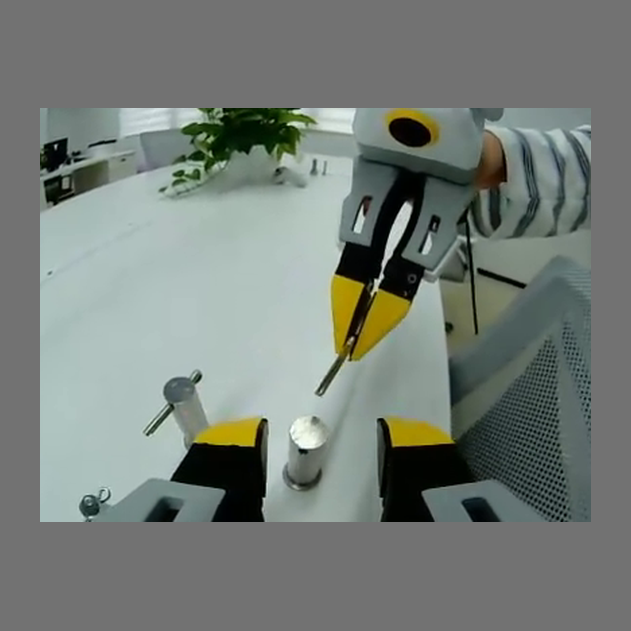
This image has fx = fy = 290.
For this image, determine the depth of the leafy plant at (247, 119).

23.6 in

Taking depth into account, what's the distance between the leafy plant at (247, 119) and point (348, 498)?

31.0 in

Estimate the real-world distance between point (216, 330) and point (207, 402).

3.5 in

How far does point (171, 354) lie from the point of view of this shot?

9.6 in

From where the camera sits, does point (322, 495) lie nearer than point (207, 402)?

yes

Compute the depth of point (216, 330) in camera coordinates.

11.0 in

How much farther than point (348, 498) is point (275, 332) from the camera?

4.9 in

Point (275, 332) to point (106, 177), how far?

123.7 in

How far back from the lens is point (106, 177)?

83.3 in

